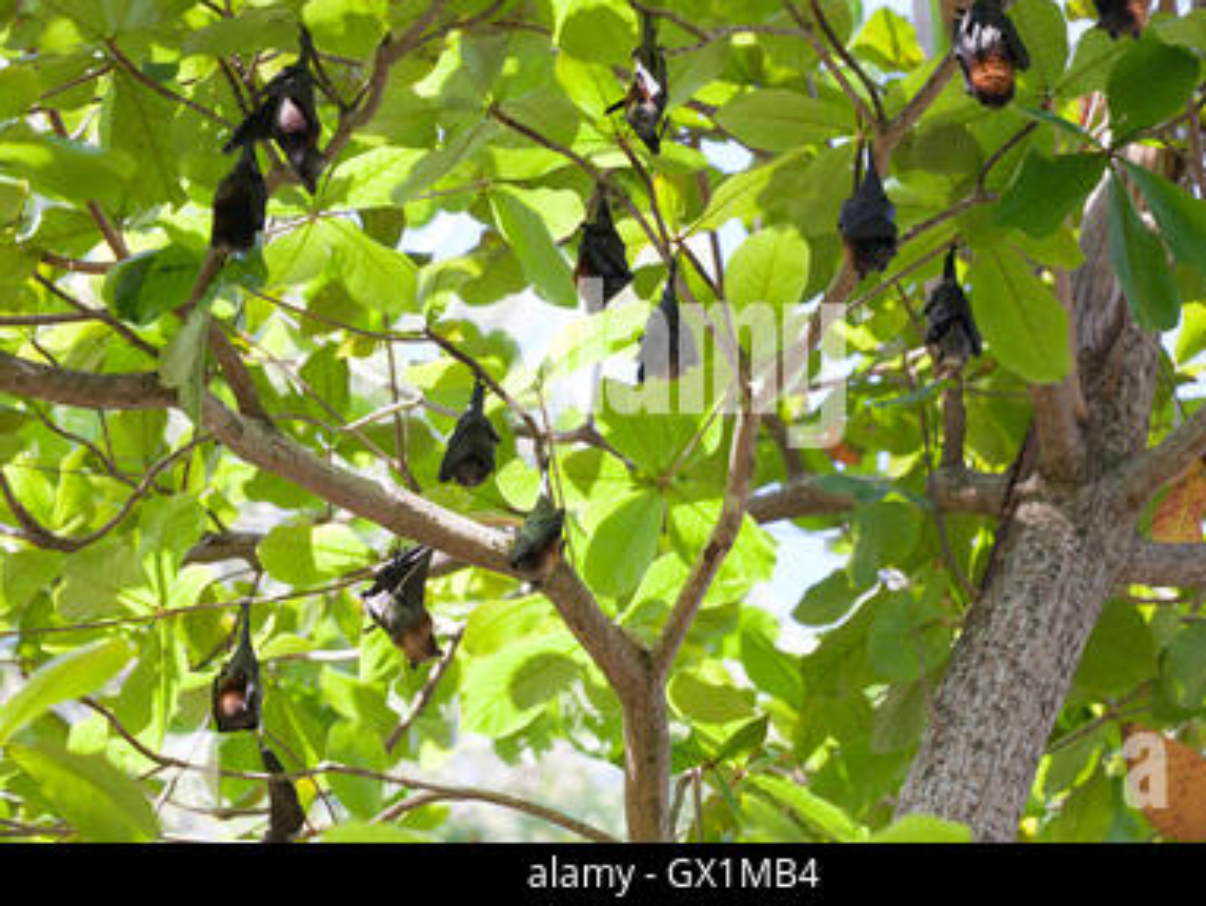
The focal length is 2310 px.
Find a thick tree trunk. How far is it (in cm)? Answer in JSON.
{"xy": [1040, 569], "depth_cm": 463.5}
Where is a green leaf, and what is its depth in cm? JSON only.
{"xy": [1141, 266], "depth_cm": 352.8}
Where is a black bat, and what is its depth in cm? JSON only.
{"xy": [288, 118], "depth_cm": 346.3}
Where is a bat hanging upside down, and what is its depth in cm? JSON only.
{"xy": [989, 45], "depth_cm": 335.0}
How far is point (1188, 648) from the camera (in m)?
4.88
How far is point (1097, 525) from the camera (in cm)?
471.3
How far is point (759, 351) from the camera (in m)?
3.59
